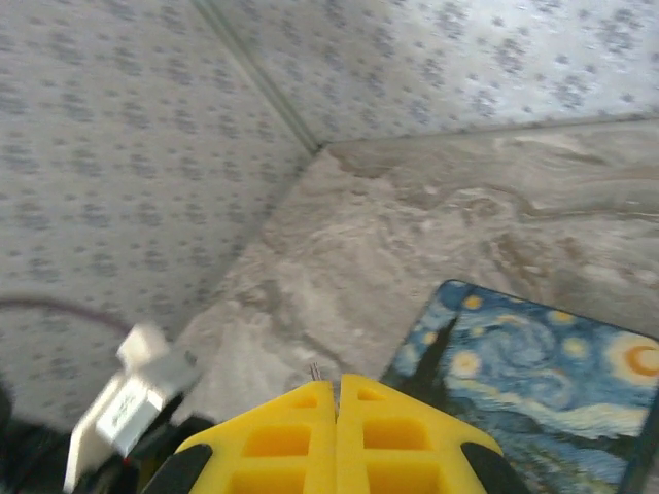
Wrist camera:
Question: distance camera the spot at pixel (467, 450)
Report lengths in centimetres. No need to be exact. Format: JSON
Answer: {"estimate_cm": 6}

Question: Estimate how far from the lens the white tag seen at (130, 401) is. Report lengths in centimetres. No need to be exact. Format: JSON
Answer: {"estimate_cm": 20}

Question: Distance of the spot at pixel (377, 138) from camera < 46 centimeters? Format: JSON
Answer: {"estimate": false}

Question: Distance of the spot at pixel (87, 220) from the lens, in centimetres? No need to be exact. Format: JSON
Answer: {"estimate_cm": 67}

